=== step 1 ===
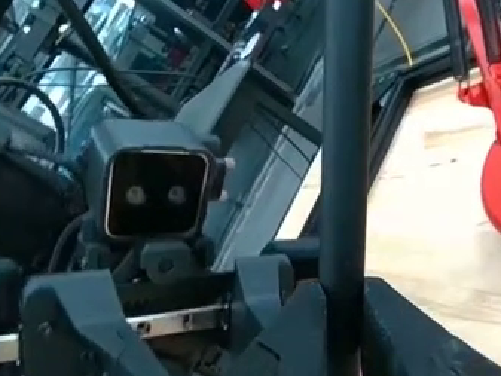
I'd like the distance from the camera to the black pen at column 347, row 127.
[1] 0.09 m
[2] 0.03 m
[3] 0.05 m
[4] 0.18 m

1

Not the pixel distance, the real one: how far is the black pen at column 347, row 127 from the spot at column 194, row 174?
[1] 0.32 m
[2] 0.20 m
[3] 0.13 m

3

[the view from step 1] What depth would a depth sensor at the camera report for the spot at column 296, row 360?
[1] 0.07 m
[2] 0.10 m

1

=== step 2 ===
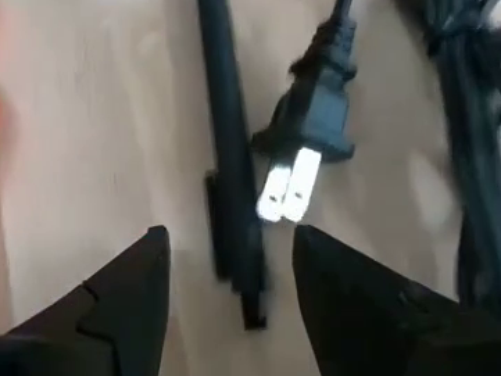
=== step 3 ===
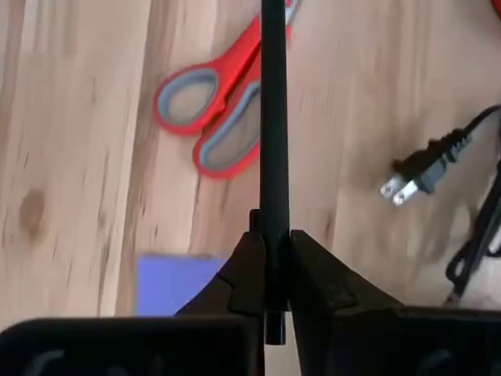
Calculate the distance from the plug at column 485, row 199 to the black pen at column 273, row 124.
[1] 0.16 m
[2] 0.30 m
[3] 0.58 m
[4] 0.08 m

1

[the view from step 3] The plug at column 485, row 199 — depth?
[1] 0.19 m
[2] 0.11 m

1

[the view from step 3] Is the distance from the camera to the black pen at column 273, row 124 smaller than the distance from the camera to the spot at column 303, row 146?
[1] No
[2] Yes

2

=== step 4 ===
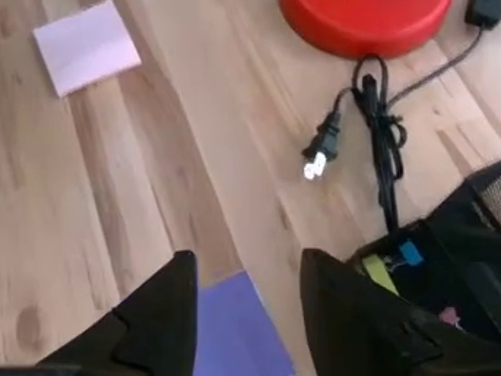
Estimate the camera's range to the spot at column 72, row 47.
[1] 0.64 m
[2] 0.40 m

2

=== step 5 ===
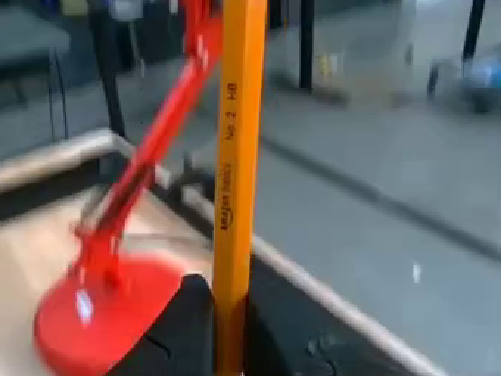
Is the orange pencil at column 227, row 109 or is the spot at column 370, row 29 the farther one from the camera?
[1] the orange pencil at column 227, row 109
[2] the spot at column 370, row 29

2

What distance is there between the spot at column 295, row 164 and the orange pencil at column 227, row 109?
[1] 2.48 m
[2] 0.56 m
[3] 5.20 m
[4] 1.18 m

1

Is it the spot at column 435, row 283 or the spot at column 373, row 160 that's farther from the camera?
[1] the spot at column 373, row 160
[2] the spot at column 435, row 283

1

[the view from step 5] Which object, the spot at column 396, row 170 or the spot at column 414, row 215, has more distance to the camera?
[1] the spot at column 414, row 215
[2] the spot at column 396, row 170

2

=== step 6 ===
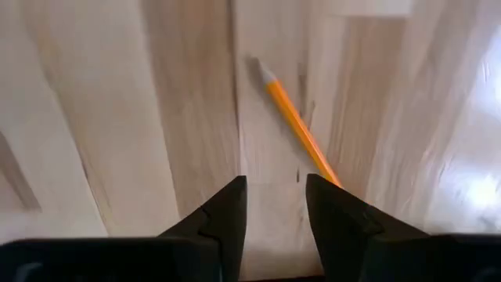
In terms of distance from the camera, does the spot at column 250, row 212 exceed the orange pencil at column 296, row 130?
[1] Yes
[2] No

1

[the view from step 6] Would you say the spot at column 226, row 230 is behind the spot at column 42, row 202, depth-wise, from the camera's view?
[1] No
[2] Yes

1

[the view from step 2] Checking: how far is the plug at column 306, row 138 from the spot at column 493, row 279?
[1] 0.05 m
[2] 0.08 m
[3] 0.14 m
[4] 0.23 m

1

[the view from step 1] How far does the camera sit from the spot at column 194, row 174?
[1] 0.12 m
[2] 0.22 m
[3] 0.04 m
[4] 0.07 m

2

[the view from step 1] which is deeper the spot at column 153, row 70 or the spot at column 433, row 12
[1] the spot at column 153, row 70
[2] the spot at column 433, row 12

1

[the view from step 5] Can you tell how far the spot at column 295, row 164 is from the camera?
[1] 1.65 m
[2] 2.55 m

2

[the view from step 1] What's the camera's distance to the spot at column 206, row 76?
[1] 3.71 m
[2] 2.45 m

1

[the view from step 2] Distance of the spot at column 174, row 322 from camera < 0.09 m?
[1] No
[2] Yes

1

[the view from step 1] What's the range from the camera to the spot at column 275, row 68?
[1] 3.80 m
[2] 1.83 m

1

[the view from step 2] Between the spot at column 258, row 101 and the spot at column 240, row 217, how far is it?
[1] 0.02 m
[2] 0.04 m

2

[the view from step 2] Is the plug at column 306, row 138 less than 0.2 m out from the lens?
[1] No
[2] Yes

2

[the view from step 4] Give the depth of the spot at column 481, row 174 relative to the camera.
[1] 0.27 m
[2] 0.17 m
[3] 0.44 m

1

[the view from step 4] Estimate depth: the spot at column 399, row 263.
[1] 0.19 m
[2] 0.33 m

2

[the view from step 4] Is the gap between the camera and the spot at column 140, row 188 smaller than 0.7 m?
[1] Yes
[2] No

1

